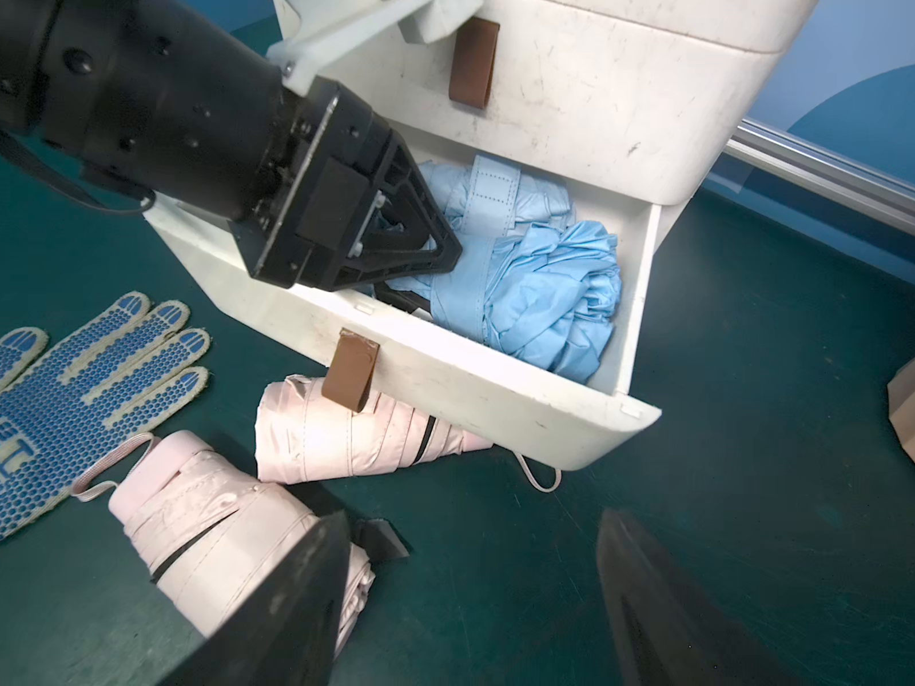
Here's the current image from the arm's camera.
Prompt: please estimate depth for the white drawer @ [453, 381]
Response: Approximately 187 millimetres.

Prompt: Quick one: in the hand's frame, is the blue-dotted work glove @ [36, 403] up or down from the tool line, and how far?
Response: 84 millimetres down.

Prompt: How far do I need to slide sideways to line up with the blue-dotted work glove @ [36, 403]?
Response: 316 millimetres left.

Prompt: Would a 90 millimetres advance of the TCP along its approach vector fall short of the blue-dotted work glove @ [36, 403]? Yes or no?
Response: Yes.

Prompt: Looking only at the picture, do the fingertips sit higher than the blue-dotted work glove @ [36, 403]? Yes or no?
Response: No.

